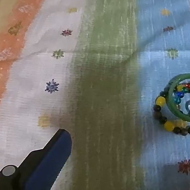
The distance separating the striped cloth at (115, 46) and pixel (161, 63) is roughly 0.081 m.
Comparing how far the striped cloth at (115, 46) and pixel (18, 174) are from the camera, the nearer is pixel (18, 174).
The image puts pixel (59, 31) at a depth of 0.351 m.
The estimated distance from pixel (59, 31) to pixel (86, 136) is 0.207 m.
